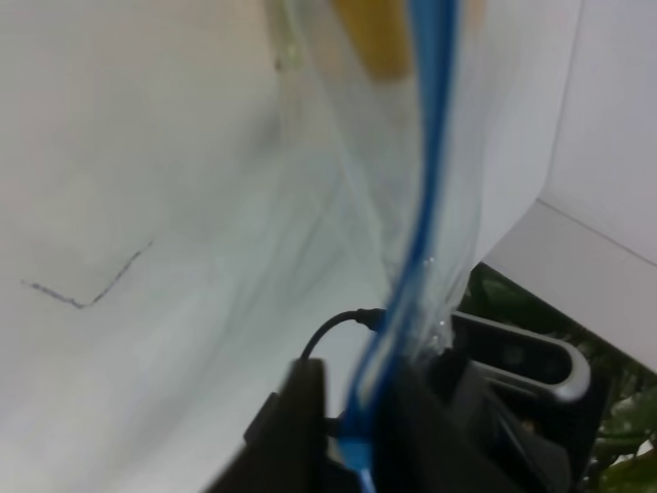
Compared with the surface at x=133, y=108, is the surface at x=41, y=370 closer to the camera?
no

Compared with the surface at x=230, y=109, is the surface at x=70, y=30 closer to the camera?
yes

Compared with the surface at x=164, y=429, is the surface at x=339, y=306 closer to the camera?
no

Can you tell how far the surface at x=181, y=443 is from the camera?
37.3 cm.

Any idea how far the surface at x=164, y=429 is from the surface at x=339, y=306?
About 14.5 cm apart.

